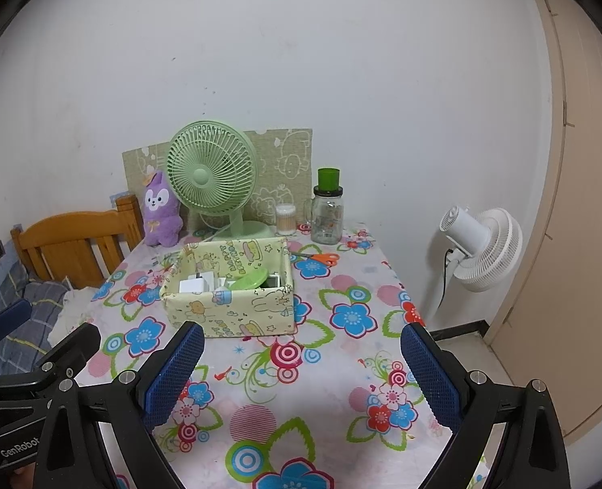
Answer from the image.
**Question:** Need to know how much deeper point <271, 351> is than point <254, 411>.
**Answer:** approximately 3.6 inches

**Question:** Which is nearest the camera out of point <149, 321> and point <488, 160>?
**Answer:** point <149, 321>

**Question:** Estimate the camera's range to point <290, 69>.
**Answer:** approximately 21.5 inches

**Question:** What is the distance between the camera and point <194, 54>?
**Answer:** approximately 19.3 inches

**Question:** How far away from the viewer does point <283, 294> sit?
**Answer:** approximately 13.0 inches

**Question:** I need the actual distance from point <290, 69> to point <194, 54>, not the on-screen one.
**Answer:** approximately 10.9 inches

